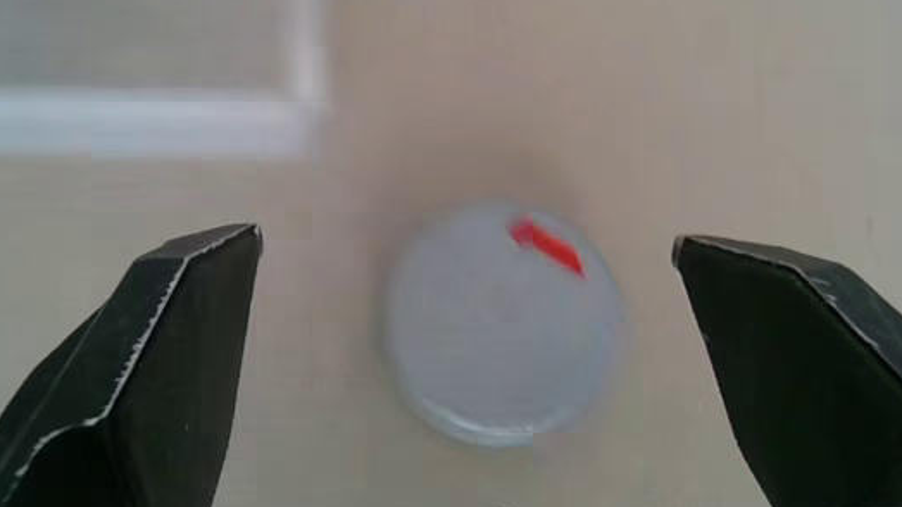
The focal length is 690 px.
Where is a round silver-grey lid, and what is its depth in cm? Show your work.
Pixel: (502, 323)
Endpoints: (384, 299), (611, 351)
Apparent span = sqrt((611 - 384)^2 + (351 - 299)^2) = 233 px
Real span: about 4.9 cm
Distance from the camera = focal length * real span / apparent span = 690 * 4.9 / 233 = 14.5 cm
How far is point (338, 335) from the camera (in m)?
0.142
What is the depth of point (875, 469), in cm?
6.4
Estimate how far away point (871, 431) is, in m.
0.065
